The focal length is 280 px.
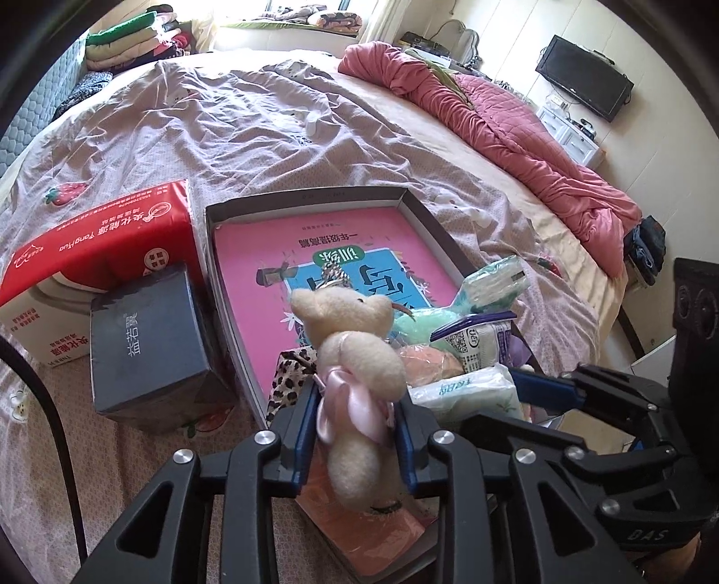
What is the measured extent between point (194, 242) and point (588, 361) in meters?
0.49

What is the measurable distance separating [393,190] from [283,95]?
17.31 inches

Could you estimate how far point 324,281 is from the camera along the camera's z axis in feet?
0.75

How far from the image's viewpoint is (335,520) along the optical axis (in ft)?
0.34

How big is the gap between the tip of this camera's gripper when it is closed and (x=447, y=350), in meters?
0.06

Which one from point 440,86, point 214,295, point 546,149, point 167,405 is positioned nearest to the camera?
point 167,405

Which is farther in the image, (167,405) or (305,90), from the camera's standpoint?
(305,90)

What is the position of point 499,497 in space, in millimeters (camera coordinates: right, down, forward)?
(43, 55, 61)

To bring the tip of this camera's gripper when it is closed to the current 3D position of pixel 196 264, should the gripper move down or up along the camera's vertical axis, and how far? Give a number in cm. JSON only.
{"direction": "up", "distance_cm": 6.6}

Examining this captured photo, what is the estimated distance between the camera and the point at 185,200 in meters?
0.14

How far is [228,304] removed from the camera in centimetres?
18.8

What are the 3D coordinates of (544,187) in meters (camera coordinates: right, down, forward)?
(0.508, -0.343, 0.560)

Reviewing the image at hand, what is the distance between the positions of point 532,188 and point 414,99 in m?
0.51

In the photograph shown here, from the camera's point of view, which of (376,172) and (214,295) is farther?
(376,172)

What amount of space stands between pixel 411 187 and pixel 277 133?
227 millimetres

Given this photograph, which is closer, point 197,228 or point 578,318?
point 197,228

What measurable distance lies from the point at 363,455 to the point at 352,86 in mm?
1006

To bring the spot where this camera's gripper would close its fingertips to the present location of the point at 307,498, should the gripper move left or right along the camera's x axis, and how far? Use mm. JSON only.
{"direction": "left", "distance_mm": 22}

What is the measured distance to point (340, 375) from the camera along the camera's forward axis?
0.308ft

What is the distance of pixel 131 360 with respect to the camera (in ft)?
0.34

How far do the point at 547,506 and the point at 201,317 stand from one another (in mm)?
171

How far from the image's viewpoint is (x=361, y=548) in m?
0.10

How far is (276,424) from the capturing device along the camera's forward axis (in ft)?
0.28

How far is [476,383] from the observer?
0.365 ft

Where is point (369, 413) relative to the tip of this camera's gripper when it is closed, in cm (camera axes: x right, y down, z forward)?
(0.4, -0.2, -4.4)

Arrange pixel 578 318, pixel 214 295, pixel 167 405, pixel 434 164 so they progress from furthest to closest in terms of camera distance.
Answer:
pixel 434 164 → pixel 578 318 → pixel 214 295 → pixel 167 405

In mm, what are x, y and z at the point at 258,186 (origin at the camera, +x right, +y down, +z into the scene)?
(-104, -135, 255)
